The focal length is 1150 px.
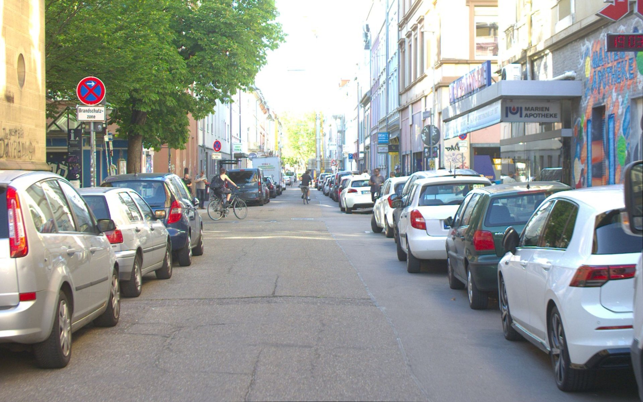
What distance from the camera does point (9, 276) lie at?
8.42 metres

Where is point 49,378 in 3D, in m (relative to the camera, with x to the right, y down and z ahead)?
(-2.03, 1.36, 8.64)

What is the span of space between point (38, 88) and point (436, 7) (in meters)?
26.8

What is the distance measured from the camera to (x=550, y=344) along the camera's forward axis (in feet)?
29.9

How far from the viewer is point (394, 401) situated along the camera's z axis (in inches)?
305

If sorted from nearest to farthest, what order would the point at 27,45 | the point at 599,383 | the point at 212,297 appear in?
1. the point at 599,383
2. the point at 212,297
3. the point at 27,45

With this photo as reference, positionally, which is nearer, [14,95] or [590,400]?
[590,400]

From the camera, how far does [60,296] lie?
8612 millimetres

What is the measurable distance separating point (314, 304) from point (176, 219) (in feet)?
20.0

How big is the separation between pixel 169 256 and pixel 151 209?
1157 mm

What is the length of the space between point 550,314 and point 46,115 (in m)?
20.5

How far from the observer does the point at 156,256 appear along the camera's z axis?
1505 centimetres

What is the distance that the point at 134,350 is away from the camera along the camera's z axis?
9948 millimetres

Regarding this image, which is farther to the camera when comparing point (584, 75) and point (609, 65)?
point (584, 75)

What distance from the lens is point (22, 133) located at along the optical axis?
25.0 metres

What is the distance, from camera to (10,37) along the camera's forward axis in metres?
24.1

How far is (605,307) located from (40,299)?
13.4ft

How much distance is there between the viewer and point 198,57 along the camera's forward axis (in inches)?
1578

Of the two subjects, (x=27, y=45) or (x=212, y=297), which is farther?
(x=27, y=45)

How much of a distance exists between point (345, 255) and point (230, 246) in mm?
3294

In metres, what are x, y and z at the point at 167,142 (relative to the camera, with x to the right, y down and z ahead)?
(-6.21, -2.21, 47.08)

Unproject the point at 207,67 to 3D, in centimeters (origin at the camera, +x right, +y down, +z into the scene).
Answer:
(-447, -516, 4598)

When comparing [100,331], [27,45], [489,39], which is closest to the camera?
[100,331]
